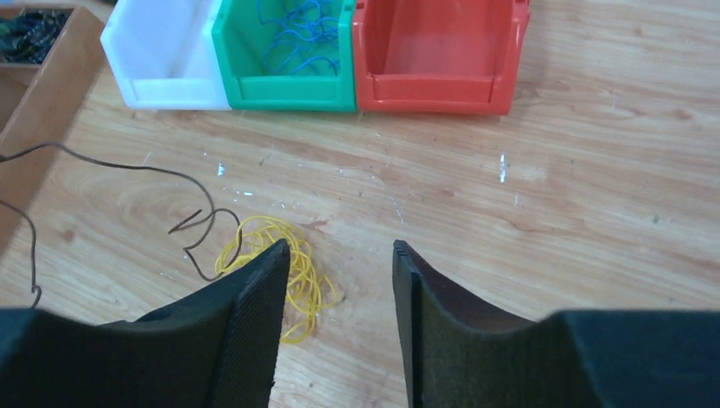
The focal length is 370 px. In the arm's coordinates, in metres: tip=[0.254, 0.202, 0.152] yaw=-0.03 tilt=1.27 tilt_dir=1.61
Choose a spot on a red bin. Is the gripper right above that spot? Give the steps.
Red bin: pixel (435, 47)
Going straight down, the gripper lands at: (389, 297)
Error right in the image ≈ 0.051 m
Error up in the image ≈ 0.226 m
Image right, in the arm's axes = (cos(yaw), sin(yaw)) = (cos(-0.03), sin(-0.03)) = (1.000, -0.030)
Image up, in the arm's axes = (-sin(yaw), cos(yaw)) = (0.030, 1.000)
Move = error right · image right + error up · image up = 0.051 · (1.000, -0.030) + 0.226 · (0.030, 1.000) = (0.058, 0.224) m
Goal = tip + move = (0.254, 0.202) + (0.058, 0.224) = (0.312, 0.426) m
Distance to move = √(0.058² + 0.224²) = 0.231 m
Lined up (within 0.02 m)? 0.231 ≥ 0.02, so no
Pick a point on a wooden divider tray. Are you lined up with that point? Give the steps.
Wooden divider tray: pixel (43, 89)
Going straight down, the gripper lands at: (389, 297)
Error right in the image ≈ -0.363 m
Error up in the image ≈ 0.221 m
Image right, in the arm's axes = (cos(yaw), sin(yaw)) = (cos(-0.03), sin(-0.03)) = (1.000, -0.030)
Image up, in the arm's axes = (-sin(yaw), cos(yaw)) = (0.030, 1.000)
Move = error right · image right + error up · image up = -0.363 · (1.000, -0.030) + 0.221 · (0.030, 1.000) = (-0.356, 0.232) m
Goal = tip + move = (0.254, 0.202) + (-0.356, 0.232) = (-0.102, 0.434) m
Distance to move = √((-0.356)² + 0.232²) = 0.425 m
Lined up (within 0.02 m)? 0.425 ≥ 0.02, so no
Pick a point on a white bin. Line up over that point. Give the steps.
White bin: pixel (156, 38)
Going straight down, the gripper lands at: (389, 297)
Error right in the image ≈ -0.233 m
Error up in the image ≈ 0.266 m
Image right, in the arm's axes = (cos(yaw), sin(yaw)) = (cos(-0.03), sin(-0.03)) = (1.000, -0.030)
Image up, in the arm's axes = (-sin(yaw), cos(yaw)) = (0.030, 1.000)
Move = error right · image right + error up · image up = -0.233 · (1.000, -0.030) + 0.266 · (0.030, 1.000) = (-0.225, 0.273) m
Goal = tip + move = (0.254, 0.202) + (-0.225, 0.273) = (0.029, 0.475) m
Distance to move = √((-0.225)² + 0.273²) = 0.354 m
Lined up before moving (within 0.02 m)? 0.354 ≥ 0.02, so no
